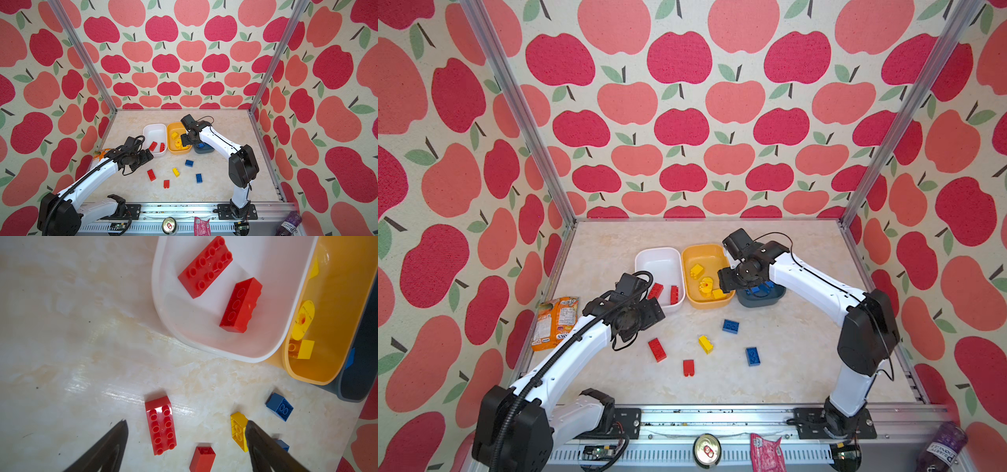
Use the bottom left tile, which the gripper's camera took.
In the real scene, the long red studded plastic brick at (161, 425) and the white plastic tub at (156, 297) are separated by 14.8 cm, point to point.
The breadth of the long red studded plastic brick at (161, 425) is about 3.1 cm.
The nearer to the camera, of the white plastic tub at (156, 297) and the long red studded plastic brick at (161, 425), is the white plastic tub.
